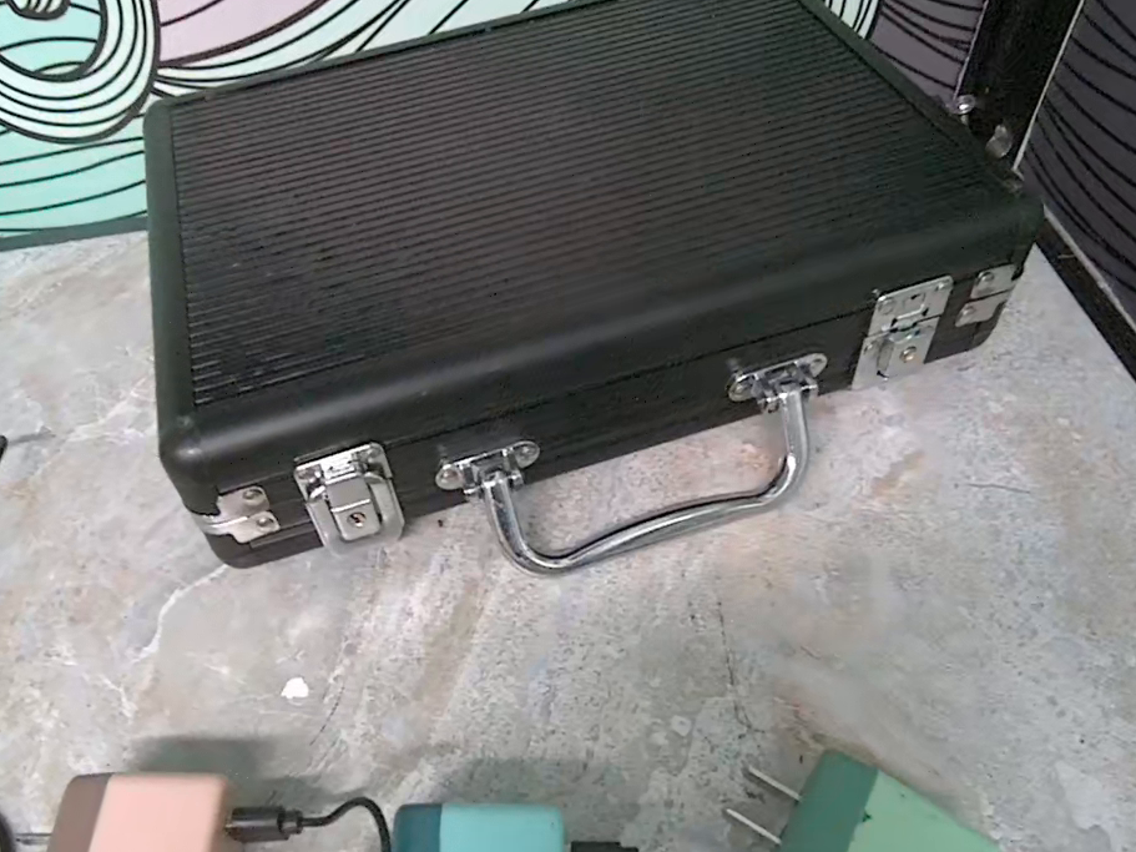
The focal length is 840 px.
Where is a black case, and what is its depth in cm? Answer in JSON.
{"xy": [569, 271], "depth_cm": 28.0}
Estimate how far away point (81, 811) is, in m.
0.228
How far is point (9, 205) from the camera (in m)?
0.446
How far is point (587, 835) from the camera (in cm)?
24.0
